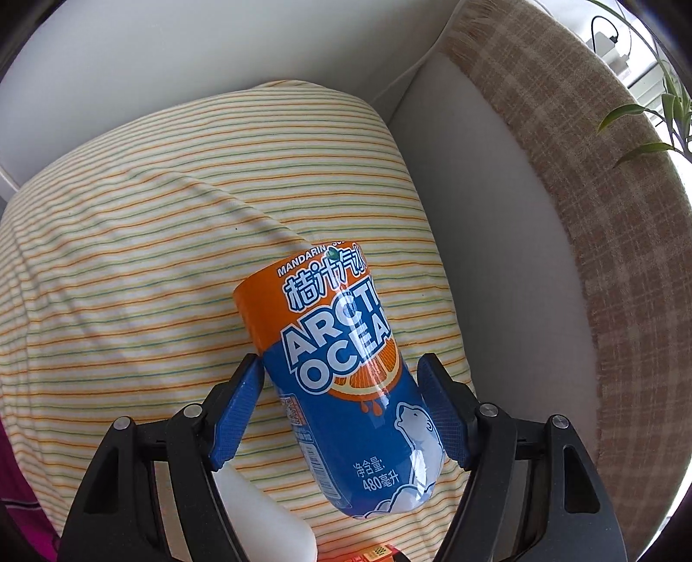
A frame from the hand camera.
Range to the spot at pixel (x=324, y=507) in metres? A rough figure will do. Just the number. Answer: 0.12
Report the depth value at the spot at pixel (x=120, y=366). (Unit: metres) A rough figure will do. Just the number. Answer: 0.11
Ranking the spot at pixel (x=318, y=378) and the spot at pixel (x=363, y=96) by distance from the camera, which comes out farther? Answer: spot at pixel (x=363, y=96)
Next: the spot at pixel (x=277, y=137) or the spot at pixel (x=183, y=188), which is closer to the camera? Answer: spot at pixel (x=183, y=188)
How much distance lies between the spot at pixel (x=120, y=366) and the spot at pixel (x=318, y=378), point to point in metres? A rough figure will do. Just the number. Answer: 0.13
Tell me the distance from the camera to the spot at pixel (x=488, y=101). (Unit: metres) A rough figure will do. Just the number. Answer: 0.20
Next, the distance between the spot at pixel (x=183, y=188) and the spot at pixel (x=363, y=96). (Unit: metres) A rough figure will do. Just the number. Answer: 0.29
